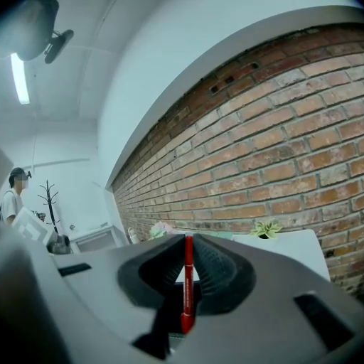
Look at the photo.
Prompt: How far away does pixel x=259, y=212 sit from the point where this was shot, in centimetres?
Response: 33.0cm

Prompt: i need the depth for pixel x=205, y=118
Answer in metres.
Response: 0.427m

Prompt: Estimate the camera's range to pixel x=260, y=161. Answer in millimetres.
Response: 309mm

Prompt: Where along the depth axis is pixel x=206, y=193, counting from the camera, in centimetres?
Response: 48.5cm

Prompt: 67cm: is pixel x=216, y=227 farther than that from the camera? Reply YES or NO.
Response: NO

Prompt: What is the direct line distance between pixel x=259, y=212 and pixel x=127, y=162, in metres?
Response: 1.276m

